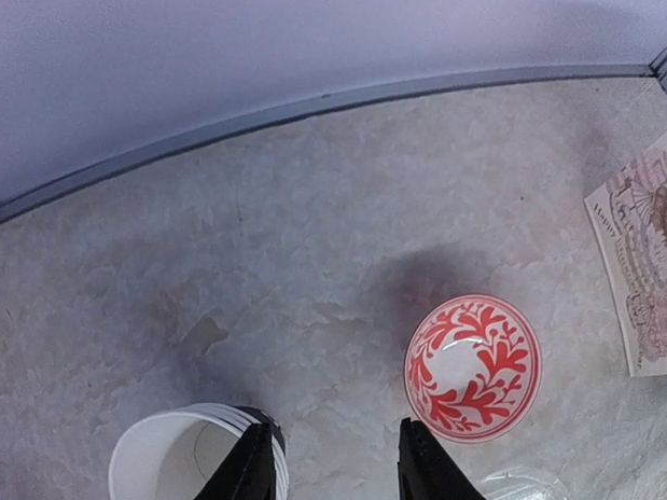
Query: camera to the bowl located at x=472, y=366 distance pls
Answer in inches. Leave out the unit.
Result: 12.0
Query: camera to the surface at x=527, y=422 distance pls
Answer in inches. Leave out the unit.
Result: 11.9
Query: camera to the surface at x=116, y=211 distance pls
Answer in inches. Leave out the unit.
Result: 14.0
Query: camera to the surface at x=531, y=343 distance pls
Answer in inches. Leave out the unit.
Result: 10.6
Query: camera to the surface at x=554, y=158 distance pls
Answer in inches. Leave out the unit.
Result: 15.2
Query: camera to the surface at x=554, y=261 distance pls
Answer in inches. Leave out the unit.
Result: 13.8
